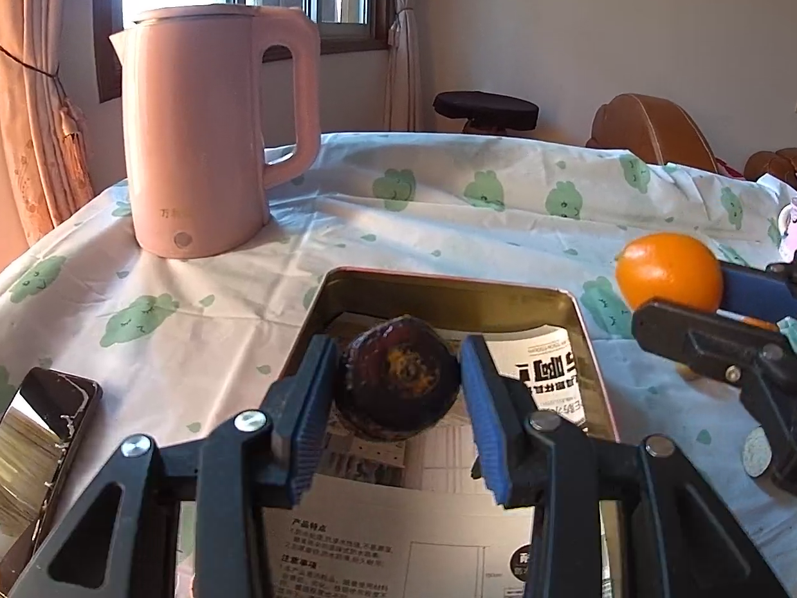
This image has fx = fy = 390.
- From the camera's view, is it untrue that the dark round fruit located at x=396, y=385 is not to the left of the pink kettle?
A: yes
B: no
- B
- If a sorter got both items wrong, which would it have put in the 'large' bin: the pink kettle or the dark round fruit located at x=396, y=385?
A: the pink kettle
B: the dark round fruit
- B
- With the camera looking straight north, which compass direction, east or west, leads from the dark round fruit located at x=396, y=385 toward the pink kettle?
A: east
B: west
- B
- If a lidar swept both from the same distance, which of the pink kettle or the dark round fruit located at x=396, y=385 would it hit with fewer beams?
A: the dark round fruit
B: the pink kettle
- A
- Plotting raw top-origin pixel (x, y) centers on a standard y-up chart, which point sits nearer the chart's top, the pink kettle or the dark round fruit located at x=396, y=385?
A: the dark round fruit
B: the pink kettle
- A
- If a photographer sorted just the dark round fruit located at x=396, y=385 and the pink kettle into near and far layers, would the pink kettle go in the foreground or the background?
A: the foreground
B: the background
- B
